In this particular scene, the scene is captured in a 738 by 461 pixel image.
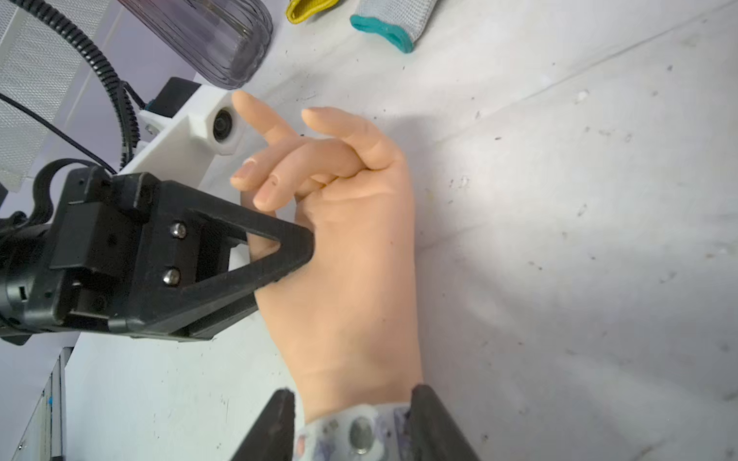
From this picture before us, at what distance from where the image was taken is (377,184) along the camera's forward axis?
0.154 m

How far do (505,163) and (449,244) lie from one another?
40mm

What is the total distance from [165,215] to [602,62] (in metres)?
0.195

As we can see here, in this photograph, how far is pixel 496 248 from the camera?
13.7 cm

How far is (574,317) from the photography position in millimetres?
115

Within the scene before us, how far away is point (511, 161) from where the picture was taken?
0.468 feet

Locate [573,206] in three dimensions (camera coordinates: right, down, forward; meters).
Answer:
(0.074, -0.008, 0.124)

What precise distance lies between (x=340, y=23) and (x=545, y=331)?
26.0 cm

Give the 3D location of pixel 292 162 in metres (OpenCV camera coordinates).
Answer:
(-0.035, -0.029, 0.146)

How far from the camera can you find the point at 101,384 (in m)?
0.371

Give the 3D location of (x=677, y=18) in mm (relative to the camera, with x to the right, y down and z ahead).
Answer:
(110, -71, 121)

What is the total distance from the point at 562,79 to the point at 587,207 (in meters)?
0.054

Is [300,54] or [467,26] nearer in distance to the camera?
[467,26]

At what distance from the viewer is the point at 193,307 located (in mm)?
137

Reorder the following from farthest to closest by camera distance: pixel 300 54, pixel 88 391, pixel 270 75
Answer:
pixel 88 391
pixel 270 75
pixel 300 54

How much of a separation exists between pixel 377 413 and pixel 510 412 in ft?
0.153

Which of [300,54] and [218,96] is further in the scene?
[300,54]

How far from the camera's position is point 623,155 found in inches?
4.69

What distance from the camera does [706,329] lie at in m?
0.097

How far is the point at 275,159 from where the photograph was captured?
0.154 metres

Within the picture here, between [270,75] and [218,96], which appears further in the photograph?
[270,75]

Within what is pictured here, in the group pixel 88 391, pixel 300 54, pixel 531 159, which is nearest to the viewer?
pixel 531 159

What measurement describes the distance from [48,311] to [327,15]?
28.2 centimetres
